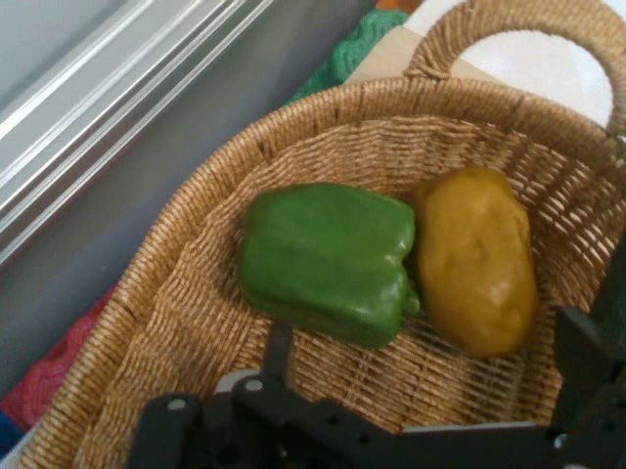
**If an object at the centre and the yellow-brown potato were listed from right to left, would the yellow-brown potato be listed before or after the centre object?
(A) before
(B) after**
A

**If the picture were rotated 270 degrees clockwise, would the yellow-brown potato appear below or above the green pepper at (327, 259)?
(A) below
(B) above**
B

